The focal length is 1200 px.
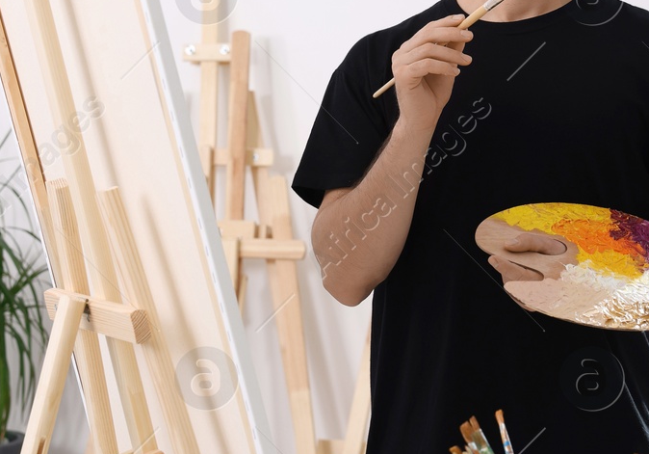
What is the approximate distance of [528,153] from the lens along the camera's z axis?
1.42 meters

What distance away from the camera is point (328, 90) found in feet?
4.99

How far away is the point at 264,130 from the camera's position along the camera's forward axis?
2.94 meters

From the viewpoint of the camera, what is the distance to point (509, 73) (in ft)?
4.73

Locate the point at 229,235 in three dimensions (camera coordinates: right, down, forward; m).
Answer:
(-0.22, 0.02, 2.83)

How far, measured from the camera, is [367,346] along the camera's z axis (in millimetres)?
2850

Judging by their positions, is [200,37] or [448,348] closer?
[448,348]

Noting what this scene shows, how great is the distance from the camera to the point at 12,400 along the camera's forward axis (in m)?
3.17

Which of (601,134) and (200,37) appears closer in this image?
(601,134)

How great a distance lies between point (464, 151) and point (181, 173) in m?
0.34

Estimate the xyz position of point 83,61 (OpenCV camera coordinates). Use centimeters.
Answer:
(-31, -21, 156)

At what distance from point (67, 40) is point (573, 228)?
70 cm

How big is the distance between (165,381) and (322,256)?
27 cm

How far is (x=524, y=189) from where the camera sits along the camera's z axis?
1.41 m

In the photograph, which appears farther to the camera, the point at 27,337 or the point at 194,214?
the point at 27,337

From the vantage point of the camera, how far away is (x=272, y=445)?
4.75 feet

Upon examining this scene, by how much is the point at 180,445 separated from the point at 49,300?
0.28 m

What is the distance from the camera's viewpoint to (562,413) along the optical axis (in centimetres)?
138

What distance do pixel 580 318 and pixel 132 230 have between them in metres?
0.63

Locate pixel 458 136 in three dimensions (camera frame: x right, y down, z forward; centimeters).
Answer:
(16, -11, 143)

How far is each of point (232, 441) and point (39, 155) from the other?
47cm
